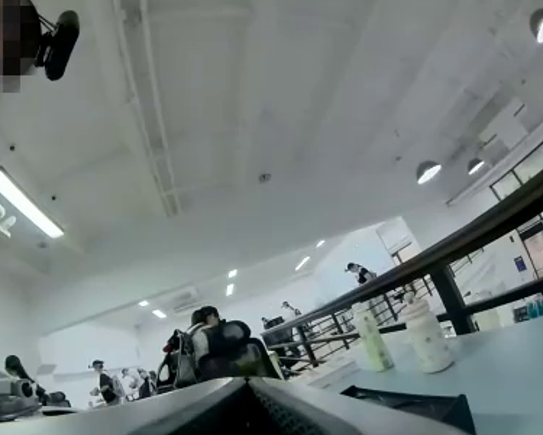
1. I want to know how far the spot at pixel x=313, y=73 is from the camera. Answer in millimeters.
2851 mm.
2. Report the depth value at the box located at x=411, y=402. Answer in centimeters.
22 cm.
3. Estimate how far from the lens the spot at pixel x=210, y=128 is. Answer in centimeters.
287 cm.
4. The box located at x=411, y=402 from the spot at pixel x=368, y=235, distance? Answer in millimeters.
5856 mm.
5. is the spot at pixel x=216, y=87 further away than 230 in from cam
No.
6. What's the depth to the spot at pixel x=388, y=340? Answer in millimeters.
796 mm.
